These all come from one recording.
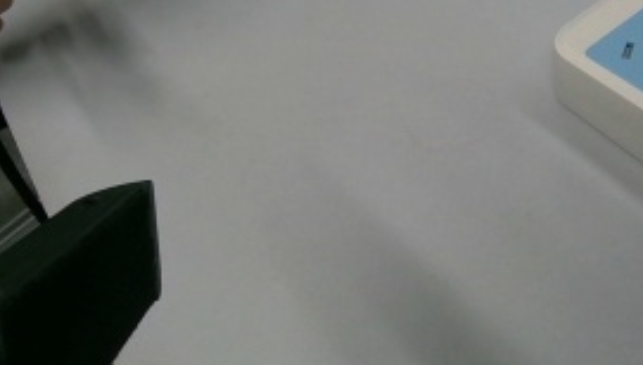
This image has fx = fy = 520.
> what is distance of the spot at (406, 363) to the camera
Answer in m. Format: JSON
{"result_m": 0.170}
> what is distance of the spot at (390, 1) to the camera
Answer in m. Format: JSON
{"result_m": 0.267}
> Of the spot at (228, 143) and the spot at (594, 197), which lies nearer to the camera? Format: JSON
{"result": "spot at (594, 197)"}
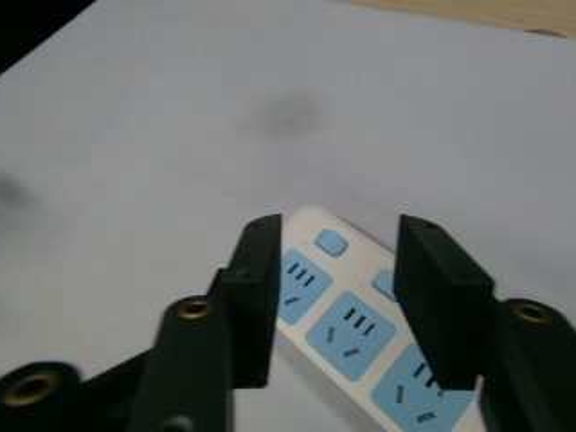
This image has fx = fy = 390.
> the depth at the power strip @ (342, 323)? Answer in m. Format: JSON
{"result_m": 0.198}
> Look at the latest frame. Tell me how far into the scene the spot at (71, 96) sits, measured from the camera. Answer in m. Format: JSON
{"result_m": 0.440}
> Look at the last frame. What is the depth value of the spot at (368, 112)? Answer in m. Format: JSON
{"result_m": 0.307}
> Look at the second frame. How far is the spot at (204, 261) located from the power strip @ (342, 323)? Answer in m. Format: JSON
{"result_m": 0.118}
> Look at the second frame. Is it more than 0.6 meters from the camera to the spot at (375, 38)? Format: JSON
{"result": false}
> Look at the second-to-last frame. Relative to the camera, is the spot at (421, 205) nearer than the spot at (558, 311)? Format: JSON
{"result": false}
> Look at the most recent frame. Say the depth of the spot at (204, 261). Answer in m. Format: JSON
{"result_m": 0.275}
